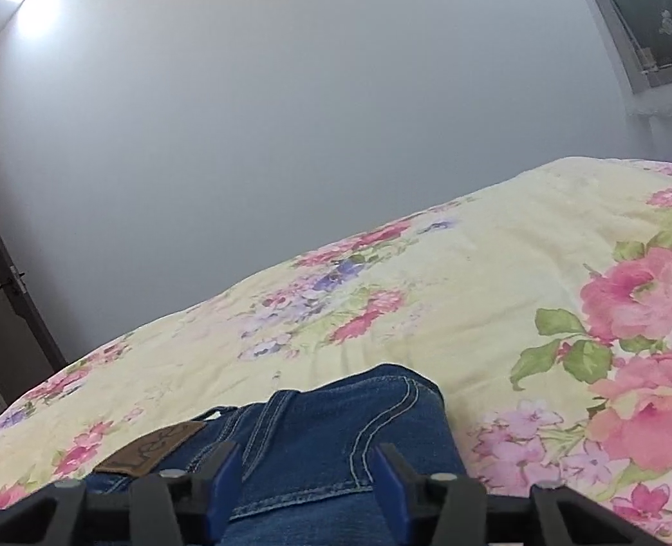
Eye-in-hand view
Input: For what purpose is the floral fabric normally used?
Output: It is normally used to cover a bed.
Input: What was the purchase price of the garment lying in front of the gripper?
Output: The purchase price cannot be determined from the photo.
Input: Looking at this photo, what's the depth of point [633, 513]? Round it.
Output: Roughly 19 cm from the viewpoint.
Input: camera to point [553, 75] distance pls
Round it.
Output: Approximately 198 cm.
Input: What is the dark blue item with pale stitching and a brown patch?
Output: A pair of jeans
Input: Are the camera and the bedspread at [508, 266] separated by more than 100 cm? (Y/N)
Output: N
